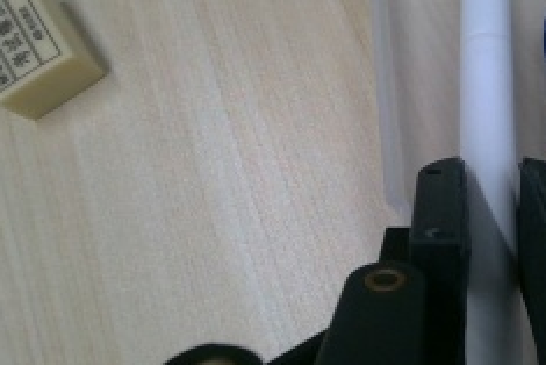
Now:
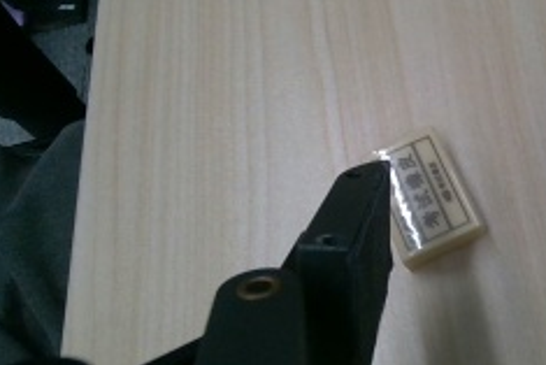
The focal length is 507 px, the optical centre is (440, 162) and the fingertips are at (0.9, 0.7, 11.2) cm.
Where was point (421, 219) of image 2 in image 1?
[11, 61]
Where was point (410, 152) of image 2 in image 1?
out of view
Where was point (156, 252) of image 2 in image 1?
out of view
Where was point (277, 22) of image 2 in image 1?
out of view
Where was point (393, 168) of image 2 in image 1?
out of view
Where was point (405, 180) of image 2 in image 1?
out of view
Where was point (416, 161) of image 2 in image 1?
[5, 9]
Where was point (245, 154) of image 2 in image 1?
out of view
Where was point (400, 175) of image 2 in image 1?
out of view
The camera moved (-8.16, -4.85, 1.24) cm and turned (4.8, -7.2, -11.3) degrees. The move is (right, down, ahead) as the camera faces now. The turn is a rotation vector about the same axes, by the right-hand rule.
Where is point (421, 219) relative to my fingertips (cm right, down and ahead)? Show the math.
In image 1: (11, 61)
Lens distortion: small
Corrected for the turn = (11, 61) rotated by (-4.8, 7.2, 11.3) degrees = (137, 44)
Disparity in x = 137 - 421 = -284 px
Pixels from centre = 137 - 440 = -303 px
Depth = (focal length * move right - pixels from centre * move ahead) / disparity = (507 * (-8.16) - (-303) * 1.24) / (-284) = (-4137.12 - (-375.72)) / (-284) = -3761.4 / (-284) = 13.2 cm
Right of the camera = (x - centre x) * depth / focal length = (421 - 440) * 13.2 / 507 = -0.5 cm
Down from the camera = (y - centre y) * depth / focal length = (219 - 162) * 13.2 / 507 = 1.5 cm
Offset = (right, down, depth) - fingertips = (-0.5, 1.5, 13.2) - (0.9, 0.7, 11.2) = (-1.4, 0.8, 2.0) cm
Between the fingers? no
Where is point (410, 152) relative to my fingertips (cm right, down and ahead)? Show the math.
In image 1: out of view, so can't triangulate
Depth ~ 13.8 cm
Right of the camera = (x - centre x) * depth / focal length = (410 - 440) * 13.8 / 507 = -0.8 cm
Down from the camera = (y - centre y) * depth / focal length = (152 - 162) * 13.8 / 507 = -0.3 cm
Offset = (right, down, depth) - fingertips = (-0.8, -0.3, 13.8) - (0.9, 0.7, 11.2) = (-1.7, -1.0, 2.6) cm
Between the fingers? no
